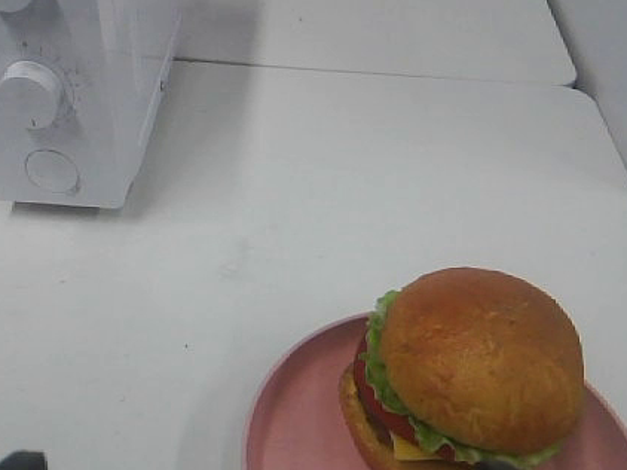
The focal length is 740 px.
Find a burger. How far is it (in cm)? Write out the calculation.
Position in the image: (462, 375)
Opposite edges: (350, 432), (572, 326)
Size in pixels = √((572 − 350)² + (432 − 326)²) = 246 px
True size ≈ 12.2 cm
Distance = focal length × true size / size in pixels = 740 × 12.2 / 246 = 36.7 cm
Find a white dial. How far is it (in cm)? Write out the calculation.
Position in the image: (30, 89)
Opposite edges: (10, 114), (52, 72)
Size in pixels = √((52 − 10)² + (114 − 72)²) = 59 px
True size ≈ 3.7 cm
Distance = focal length × true size / size in pixels = 740 × 3.7 / 59 = 46.4 cm
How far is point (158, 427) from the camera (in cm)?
41.6
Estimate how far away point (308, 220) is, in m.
0.539
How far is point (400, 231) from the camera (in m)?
0.535
